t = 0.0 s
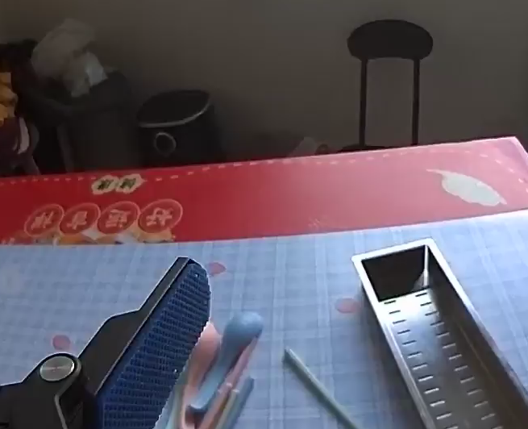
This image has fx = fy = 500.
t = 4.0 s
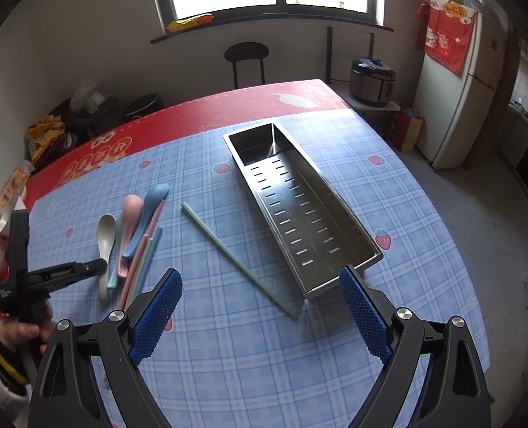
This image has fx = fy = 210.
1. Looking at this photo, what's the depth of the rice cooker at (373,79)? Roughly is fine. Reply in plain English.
The camera depth at the rice cooker at (373,79) is 34 inches.
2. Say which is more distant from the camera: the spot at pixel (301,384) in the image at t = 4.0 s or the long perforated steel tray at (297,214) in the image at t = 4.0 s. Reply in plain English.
Comparing how far the spot at pixel (301,384) in the image at t = 4.0 s and the long perforated steel tray at (297,214) in the image at t = 4.0 s are from the camera, the farther is the long perforated steel tray at (297,214) in the image at t = 4.0 s.
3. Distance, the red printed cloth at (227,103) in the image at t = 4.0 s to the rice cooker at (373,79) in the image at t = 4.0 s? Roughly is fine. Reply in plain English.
The rice cooker at (373,79) in the image at t = 4.0 s lies at a distance from the red printed cloth at (227,103) in the image at t = 4.0 s of about 35 inches.
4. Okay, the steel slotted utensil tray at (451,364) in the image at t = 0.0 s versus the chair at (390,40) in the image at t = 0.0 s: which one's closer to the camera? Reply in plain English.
Between the steel slotted utensil tray at (451,364) in the image at t = 0.0 s and the chair at (390,40) in the image at t = 0.0 s, the one that comes first in depth is the steel slotted utensil tray.
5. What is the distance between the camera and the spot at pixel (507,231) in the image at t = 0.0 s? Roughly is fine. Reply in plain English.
The z-distance from the camera to the spot at pixel (507,231) in the image at t = 0.0 s is 23 inches.
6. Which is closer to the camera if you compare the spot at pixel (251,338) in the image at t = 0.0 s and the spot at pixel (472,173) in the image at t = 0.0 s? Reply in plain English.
Measured from the camera, the closer of the spot at pixel (251,338) in the image at t = 0.0 s and the spot at pixel (472,173) in the image at t = 0.0 s is the spot at pixel (251,338) in the image at t = 0.0 s.
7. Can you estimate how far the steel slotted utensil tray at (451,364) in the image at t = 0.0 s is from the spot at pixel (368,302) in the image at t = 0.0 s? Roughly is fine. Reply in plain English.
From the spot at pixel (368,302) in the image at t = 0.0 s to the steel slotted utensil tray at (451,364) in the image at t = 0.0 s it is 5 inches.
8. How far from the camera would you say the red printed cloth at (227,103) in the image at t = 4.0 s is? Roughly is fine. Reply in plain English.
The red printed cloth at (227,103) in the image at t = 4.0 s has a depth from the camera of 19 inches.
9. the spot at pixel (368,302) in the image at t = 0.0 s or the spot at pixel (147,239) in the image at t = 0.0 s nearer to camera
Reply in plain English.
In the comparison between the spot at pixel (368,302) in the image at t = 0.0 s and the spot at pixel (147,239) in the image at t = 0.0 s, the closer to the camera is the spot at pixel (368,302) in the image at t = 0.0 s.
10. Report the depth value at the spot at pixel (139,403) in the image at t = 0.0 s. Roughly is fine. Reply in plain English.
Looking through the camera, the spot at pixel (139,403) in the image at t = 0.0 s is about 3 inches away.
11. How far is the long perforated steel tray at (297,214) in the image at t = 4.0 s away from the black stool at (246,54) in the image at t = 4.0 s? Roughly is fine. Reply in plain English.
The distance from the long perforated steel tray at (297,214) in the image at t = 4.0 s to the black stool at (246,54) in the image at t = 4.0 s is 43 inches.
